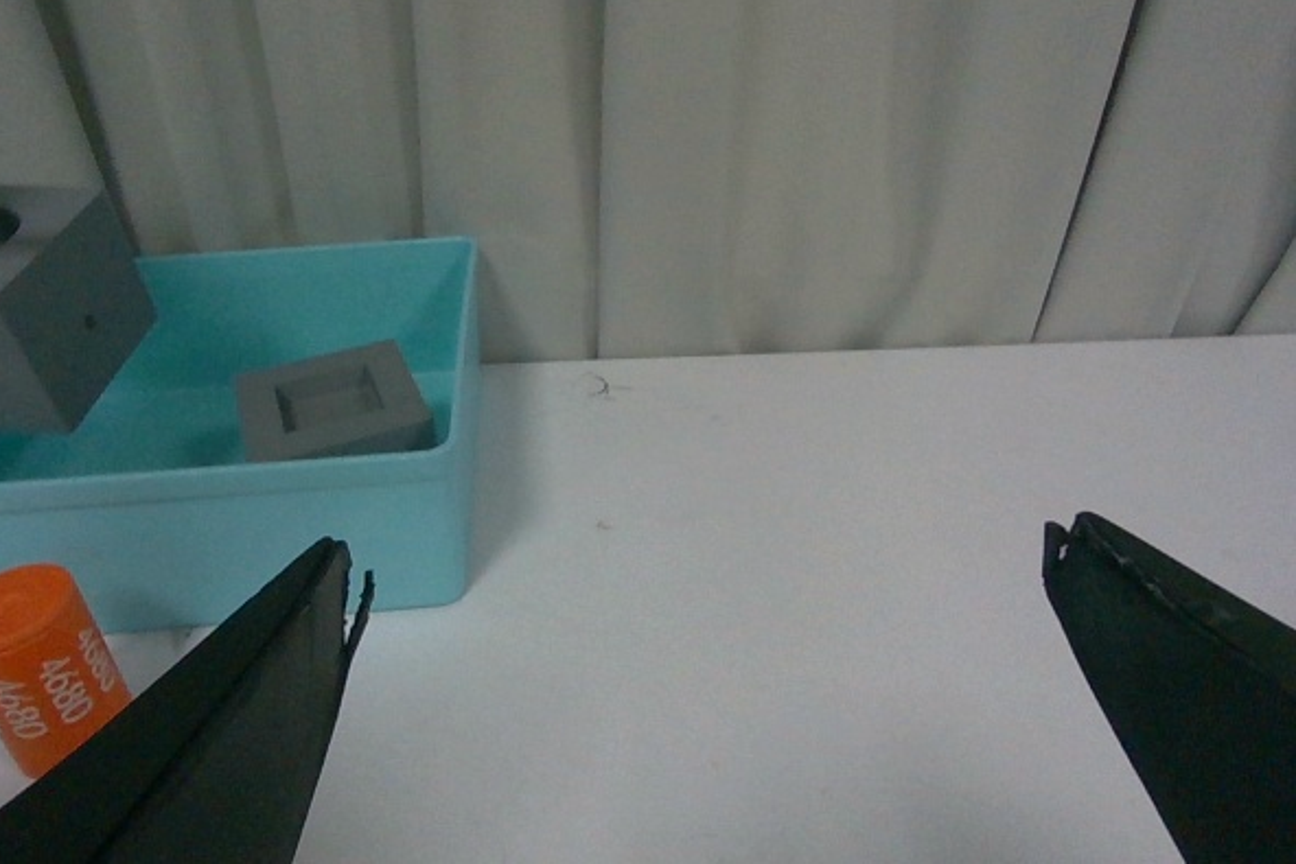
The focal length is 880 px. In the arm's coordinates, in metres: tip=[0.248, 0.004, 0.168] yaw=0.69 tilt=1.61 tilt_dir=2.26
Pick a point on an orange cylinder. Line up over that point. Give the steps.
Orange cylinder: pixel (22, 639)
Where the gripper would land: below the image
Gap right in the image: about -0.228 m
Gap up in the image: about 0.156 m
Image right, in the arm's axes = (cos(yaw), sin(yaw)) = (cos(0.69), sin(0.69)) = (0.771, 0.637)
Image up, in the arm's axes = (-sin(yaw), cos(yaw)) = (-0.637, 0.771)
Move = gap right * image right + gap up * image up = -0.228 * (0.771, 0.637) + 0.156 * (-0.637, 0.771) = (-0.275, -0.025) m
New position = tip + move = (0.248, 0.004) + (-0.275, -0.025) = (-0.027, -0.021) m
Distance to move = sqrt((-0.275)^2 + (-0.025)^2) = 0.276 m
Lined up before the move (within 0.02 m)? 0.276 >= 0.02, so no
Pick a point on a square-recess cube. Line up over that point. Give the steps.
Square-recess cube: pixel (349, 403)
Where the gripper would land: below the image
Gap right in the image: about -0.146 m
Gap up in the image: about 0.318 m
Image right, in the arm's axes = (cos(yaw), sin(yaw)) = (cos(0.69), sin(0.69)) = (0.771, 0.637)
Image up, in the arm's axes = (-sin(yaw), cos(yaw)) = (-0.637, 0.771)
Move = gap right * image right + gap up * image up = -0.146 * (0.771, 0.637) + 0.318 * (-0.637, 0.771) = (-0.315, 0.152) m
New position = tip + move = (0.248, 0.004) + (-0.315, 0.152) = (-0.067, 0.156) m
Distance to move = sqrt((-0.315)^2 + 0.152^2) = 0.350 m
Lined up before the move (within 0.02 m)? 0.350 >= 0.02, so no
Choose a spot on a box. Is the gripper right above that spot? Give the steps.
Box: pixel (145, 501)
Where the gripper would land: below the image
Gap right in the image: about -0.210 m
Gap up in the image: about 0.224 m
Image right, in the arm's axes = (cos(yaw), sin(yaw)) = (cos(0.69), sin(0.69)) = (0.771, 0.637)
Image up, in the arm's axes = (-sin(yaw), cos(yaw)) = (-0.637, 0.771)
Move = gap right * image right + gap up * image up = -0.210 * (0.771, 0.637) + 0.224 * (-0.637, 0.771) = (-0.305, 0.039) m
New position = tip + move = (0.248, 0.004) + (-0.305, 0.039) = (-0.057, 0.043) m
Distance to move = sqrt((-0.305)^2 + 0.039^2) = 0.307 m
Lined up (within 0.02 m)? 0.307 >= 0.02, so no
